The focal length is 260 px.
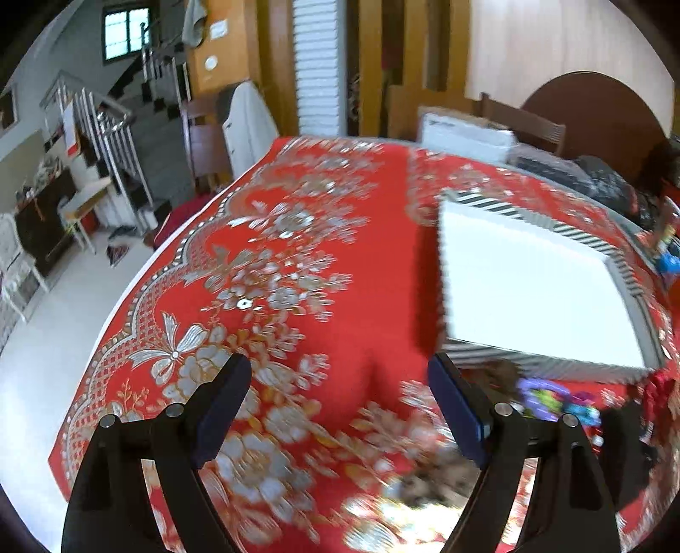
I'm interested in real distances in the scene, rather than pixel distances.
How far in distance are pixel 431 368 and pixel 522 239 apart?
11.41 inches

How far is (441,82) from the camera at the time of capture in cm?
75.9

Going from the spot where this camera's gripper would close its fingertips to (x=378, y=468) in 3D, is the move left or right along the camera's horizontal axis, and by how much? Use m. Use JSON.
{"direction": "right", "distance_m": 0.024}

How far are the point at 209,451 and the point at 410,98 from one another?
1.098 m

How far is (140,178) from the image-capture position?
1.504 meters

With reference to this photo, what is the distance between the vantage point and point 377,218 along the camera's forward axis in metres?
0.313

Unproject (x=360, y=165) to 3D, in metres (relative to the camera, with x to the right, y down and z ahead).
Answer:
(0.035, -0.216, 0.435)

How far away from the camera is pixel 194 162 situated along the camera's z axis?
1.010m

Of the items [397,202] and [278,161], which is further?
[278,161]

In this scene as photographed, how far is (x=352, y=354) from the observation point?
189 millimetres

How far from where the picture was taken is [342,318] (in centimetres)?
21.1

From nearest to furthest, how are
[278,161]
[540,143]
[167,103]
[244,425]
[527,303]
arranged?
[244,425] → [527,303] → [278,161] → [540,143] → [167,103]

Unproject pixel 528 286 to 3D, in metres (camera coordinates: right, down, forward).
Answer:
(0.202, 0.000, 0.229)

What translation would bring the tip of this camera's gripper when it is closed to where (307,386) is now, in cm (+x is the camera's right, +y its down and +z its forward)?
(-2.3, 3.5, 4.0)

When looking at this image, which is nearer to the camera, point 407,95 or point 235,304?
point 235,304

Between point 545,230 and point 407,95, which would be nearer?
point 545,230

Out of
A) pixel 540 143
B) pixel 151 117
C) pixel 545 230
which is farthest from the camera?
pixel 151 117

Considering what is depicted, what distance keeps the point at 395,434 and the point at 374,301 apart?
112 millimetres

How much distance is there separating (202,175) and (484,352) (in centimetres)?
132.2

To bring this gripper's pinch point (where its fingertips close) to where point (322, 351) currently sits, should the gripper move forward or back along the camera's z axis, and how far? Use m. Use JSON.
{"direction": "forward", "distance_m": 0.061}

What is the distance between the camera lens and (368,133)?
38.49 inches

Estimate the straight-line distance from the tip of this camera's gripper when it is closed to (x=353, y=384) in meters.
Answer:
0.054

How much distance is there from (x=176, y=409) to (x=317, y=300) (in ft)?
0.542

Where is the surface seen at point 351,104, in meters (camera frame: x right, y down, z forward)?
(0.050, -0.850, 1.011)

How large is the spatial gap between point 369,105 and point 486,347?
107.4 centimetres

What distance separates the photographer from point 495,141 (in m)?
0.536

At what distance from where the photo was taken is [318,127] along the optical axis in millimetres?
1005
